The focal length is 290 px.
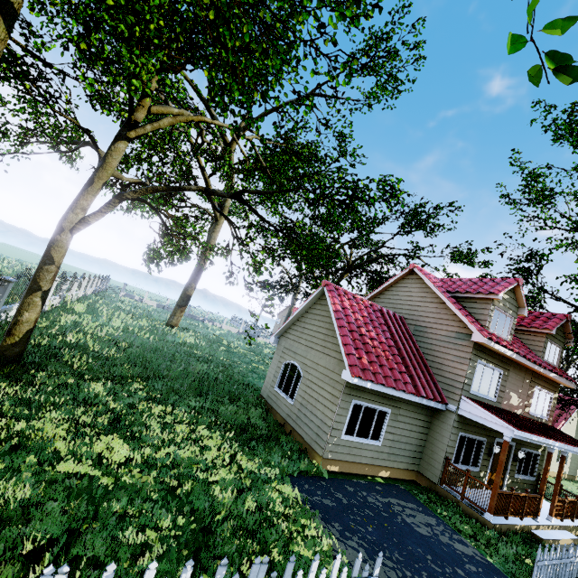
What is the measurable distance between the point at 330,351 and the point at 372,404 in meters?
2.43

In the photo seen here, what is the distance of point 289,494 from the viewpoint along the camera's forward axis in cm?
759

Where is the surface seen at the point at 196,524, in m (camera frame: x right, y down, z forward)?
(-1.72, 4.38, 5.38)

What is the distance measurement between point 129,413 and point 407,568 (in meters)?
8.14

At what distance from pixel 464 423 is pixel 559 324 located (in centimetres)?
775

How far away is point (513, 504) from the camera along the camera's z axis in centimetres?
1023

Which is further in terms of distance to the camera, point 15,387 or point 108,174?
point 108,174

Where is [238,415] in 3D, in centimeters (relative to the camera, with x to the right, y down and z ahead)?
(-191, 484, 1103)

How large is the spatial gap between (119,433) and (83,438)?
822 mm

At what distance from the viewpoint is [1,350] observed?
8.36m

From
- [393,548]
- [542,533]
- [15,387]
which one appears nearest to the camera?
[393,548]

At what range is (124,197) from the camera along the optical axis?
9.23 meters

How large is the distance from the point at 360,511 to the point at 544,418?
41.7 feet

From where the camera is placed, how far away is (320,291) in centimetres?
1336

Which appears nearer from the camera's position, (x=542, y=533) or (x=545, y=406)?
(x=542, y=533)

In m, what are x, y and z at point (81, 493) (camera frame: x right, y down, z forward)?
(-3.96, 3.91, 5.53)

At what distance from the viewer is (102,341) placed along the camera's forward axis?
1458cm

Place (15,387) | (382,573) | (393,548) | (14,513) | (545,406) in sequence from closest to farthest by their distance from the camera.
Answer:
1. (14,513)
2. (382,573)
3. (393,548)
4. (15,387)
5. (545,406)

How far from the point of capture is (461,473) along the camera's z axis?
1066cm

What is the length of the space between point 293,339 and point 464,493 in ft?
28.7

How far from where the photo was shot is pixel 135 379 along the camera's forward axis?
37.2 feet

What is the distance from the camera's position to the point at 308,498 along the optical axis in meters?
7.68

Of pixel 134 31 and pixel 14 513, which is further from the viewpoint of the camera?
pixel 134 31
